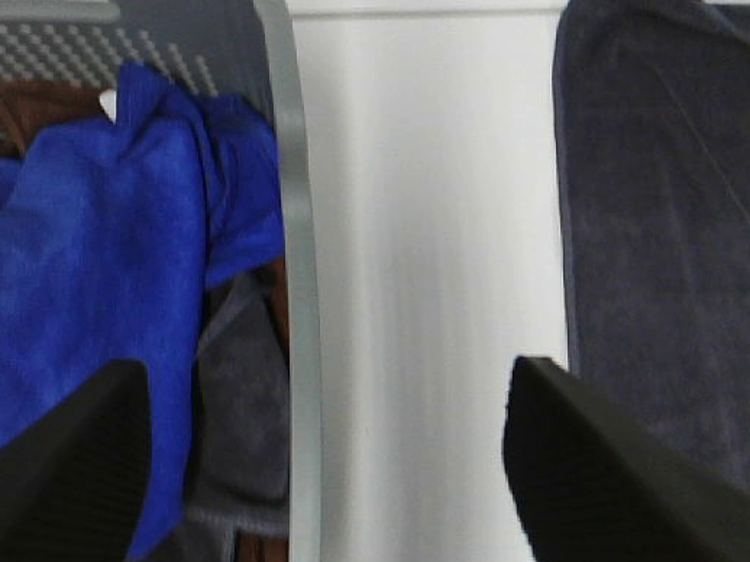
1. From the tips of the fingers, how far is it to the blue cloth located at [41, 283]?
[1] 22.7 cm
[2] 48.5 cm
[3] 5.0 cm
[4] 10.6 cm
1
